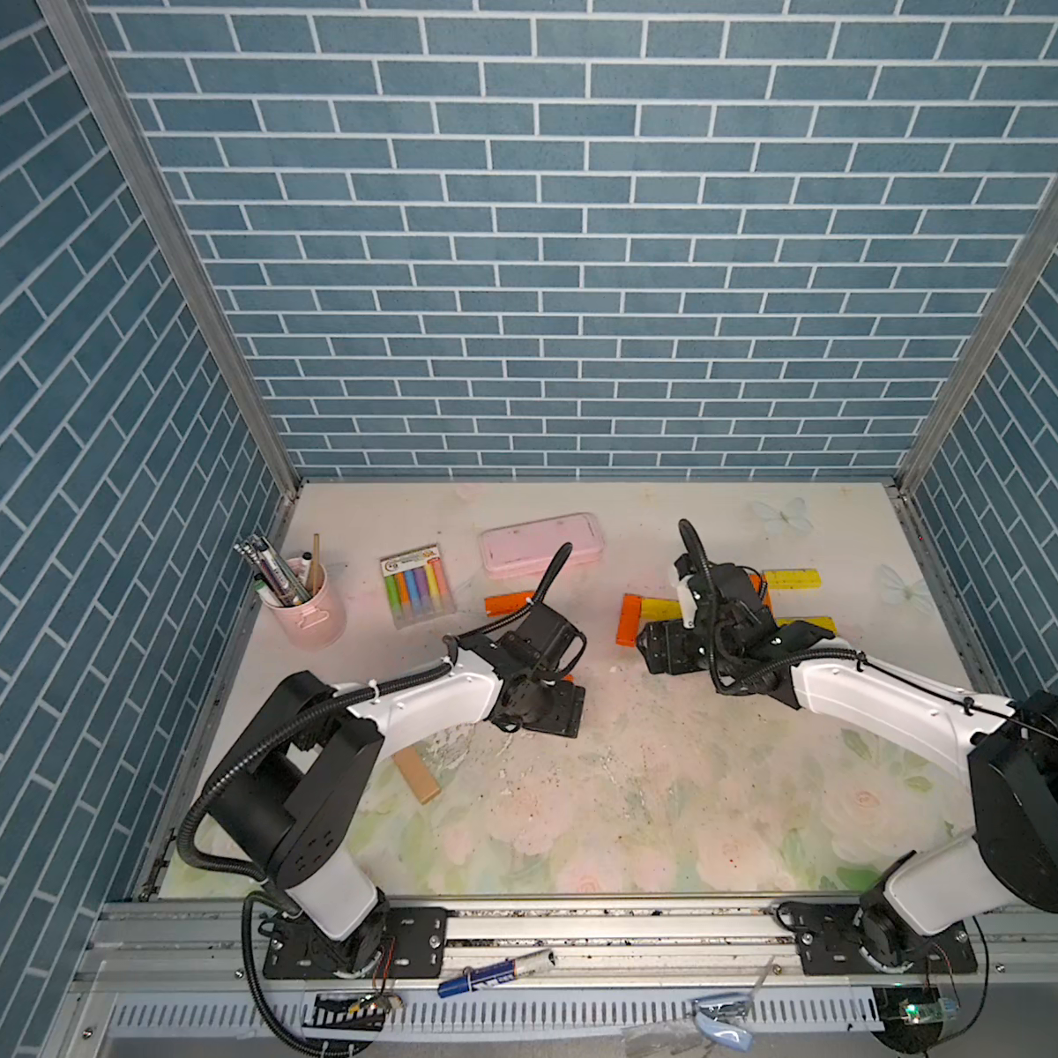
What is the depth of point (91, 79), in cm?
74.5
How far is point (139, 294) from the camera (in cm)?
84.9
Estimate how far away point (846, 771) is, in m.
0.895
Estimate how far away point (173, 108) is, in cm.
79.1
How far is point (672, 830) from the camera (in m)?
0.838
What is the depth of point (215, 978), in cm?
73.8
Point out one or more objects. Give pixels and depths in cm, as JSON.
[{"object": "blue screwdriver on rail", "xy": [487, 975], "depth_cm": 71.7}, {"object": "pink pen cup", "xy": [317, 623], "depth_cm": 94.2}, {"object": "green lit circuit board", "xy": [913, 1016], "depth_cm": 71.4}, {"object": "aluminium front rail", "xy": [174, 965], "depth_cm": 74.0}, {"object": "clear plastic bag", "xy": [722, 1017], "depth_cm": 69.7}, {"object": "pens in cup", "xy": [275, 578], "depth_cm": 93.2}]
